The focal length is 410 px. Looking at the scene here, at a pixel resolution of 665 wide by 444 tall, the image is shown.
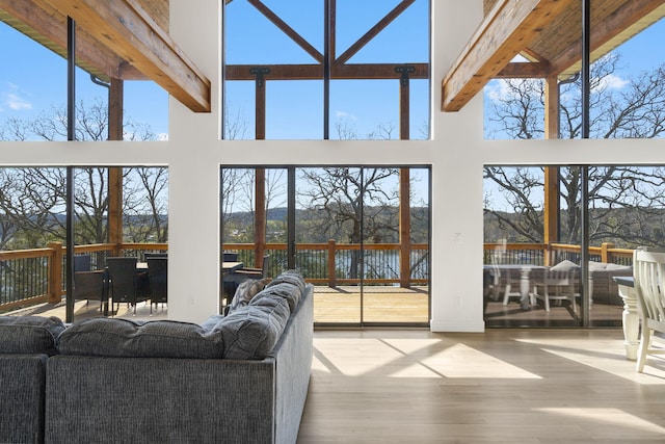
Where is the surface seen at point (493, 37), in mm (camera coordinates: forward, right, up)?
(3264, 1286, 1473)

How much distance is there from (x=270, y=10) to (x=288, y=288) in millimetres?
4094

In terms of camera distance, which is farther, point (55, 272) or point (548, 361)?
point (55, 272)

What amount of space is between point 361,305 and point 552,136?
3191 millimetres

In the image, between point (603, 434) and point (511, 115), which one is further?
point (511, 115)

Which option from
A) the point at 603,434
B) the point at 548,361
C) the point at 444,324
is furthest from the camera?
the point at 444,324

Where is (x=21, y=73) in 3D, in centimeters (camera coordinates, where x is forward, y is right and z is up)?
(516, -394, 188)

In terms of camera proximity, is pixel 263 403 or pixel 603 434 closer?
pixel 263 403

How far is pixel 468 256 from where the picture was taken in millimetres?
4992

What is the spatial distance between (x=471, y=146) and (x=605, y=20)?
2.28 meters

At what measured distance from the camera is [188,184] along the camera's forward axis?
504cm

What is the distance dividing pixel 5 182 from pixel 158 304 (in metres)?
2.44

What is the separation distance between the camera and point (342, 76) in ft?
17.3

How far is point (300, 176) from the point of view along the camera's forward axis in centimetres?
517

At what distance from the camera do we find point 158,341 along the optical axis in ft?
5.62

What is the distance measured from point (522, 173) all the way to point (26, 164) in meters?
6.14

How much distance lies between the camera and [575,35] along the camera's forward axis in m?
5.11

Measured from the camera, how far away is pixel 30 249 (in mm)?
5086

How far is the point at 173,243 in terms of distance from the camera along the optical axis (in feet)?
16.5

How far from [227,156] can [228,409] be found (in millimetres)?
3888

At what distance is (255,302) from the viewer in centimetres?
245

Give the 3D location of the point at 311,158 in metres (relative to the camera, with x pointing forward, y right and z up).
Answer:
(5.07, -0.26, 0.79)

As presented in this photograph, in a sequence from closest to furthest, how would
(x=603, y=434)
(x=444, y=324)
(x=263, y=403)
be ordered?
(x=263, y=403), (x=603, y=434), (x=444, y=324)
